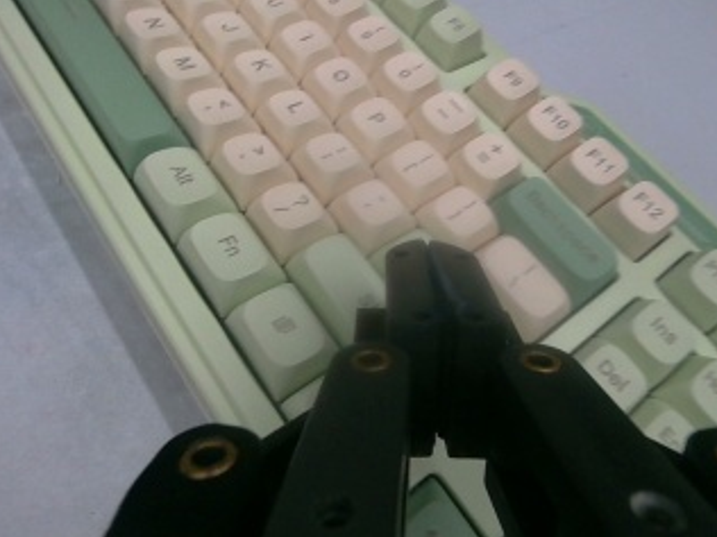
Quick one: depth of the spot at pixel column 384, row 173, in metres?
That's 0.137 metres.
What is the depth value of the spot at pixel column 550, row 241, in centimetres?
It's about 12.7 centimetres away.
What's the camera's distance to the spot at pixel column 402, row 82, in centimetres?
The spot at pixel column 402, row 82 sits about 14.8 centimetres away.
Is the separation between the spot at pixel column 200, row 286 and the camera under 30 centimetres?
Yes.
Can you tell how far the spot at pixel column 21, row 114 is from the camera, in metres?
I'd say 0.160 metres.
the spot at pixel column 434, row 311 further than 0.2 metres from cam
No.
